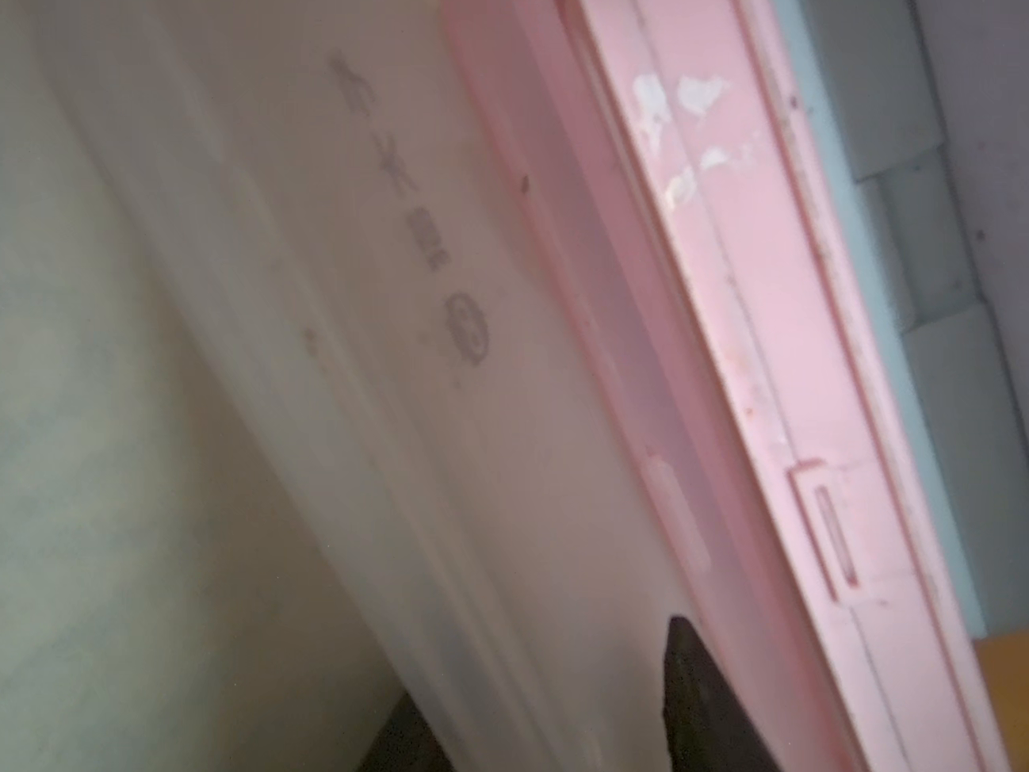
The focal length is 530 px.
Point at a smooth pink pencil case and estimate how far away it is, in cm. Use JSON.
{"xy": [623, 63], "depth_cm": 8.0}
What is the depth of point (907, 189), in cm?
10.6
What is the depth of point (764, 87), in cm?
7.8
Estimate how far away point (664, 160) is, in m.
0.082
